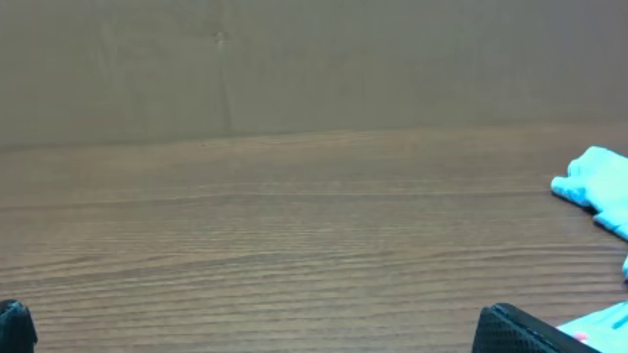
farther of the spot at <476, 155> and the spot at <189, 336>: The spot at <476, 155>.
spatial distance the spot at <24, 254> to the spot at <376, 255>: 13 inches.
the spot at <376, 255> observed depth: 16 inches.
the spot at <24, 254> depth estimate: 17 inches.
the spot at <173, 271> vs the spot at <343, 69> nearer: The spot at <173, 271>.
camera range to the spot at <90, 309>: 14 inches.
